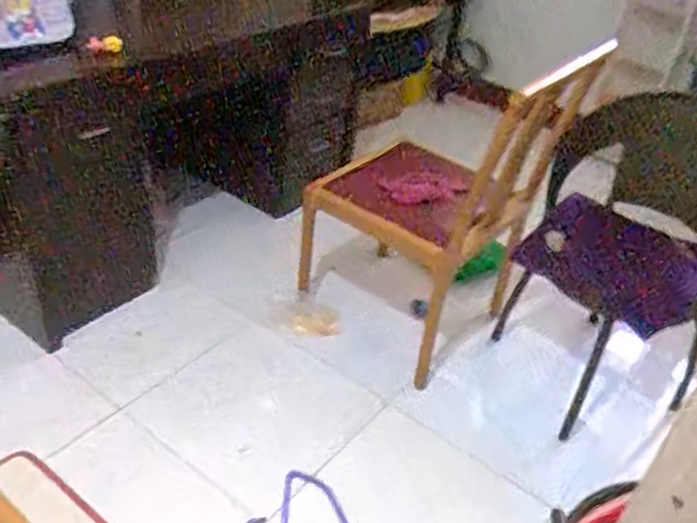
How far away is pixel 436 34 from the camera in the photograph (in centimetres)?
276.7

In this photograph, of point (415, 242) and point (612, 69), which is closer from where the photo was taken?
point (415, 242)

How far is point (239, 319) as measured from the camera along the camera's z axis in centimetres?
188.6

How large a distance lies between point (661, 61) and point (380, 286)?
145.1cm

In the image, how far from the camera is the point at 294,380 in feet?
6.337

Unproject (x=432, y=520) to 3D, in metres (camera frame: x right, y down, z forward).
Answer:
(0.210, 0.649, 1.698)

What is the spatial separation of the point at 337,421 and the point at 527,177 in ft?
2.781

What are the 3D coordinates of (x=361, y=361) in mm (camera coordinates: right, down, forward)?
(37, 288, 1952)

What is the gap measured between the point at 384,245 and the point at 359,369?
0.399m

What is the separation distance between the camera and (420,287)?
1.932 m

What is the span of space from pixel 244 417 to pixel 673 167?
4.495 ft

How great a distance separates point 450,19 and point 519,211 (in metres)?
1.264

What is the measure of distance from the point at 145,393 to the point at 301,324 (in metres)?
0.472

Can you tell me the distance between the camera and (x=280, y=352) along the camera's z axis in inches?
75.41

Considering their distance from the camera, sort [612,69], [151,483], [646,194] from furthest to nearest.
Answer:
[612,69] → [646,194] → [151,483]

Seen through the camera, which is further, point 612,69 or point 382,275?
point 612,69

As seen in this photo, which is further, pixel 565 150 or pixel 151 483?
pixel 565 150

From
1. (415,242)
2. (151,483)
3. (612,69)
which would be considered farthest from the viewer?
(612,69)

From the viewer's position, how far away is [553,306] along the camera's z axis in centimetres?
192.7

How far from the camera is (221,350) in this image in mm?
1825

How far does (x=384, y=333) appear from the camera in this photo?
1.948 metres

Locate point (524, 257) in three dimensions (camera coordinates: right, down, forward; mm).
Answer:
(485, -12, 1874)

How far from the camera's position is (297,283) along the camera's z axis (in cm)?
194.4
